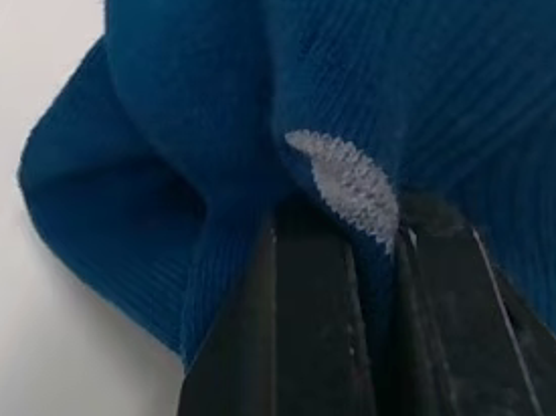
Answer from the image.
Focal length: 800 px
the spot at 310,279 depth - 69 mm
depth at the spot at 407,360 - 67 mm
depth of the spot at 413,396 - 65 mm
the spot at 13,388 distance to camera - 130 mm
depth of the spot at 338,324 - 66 mm
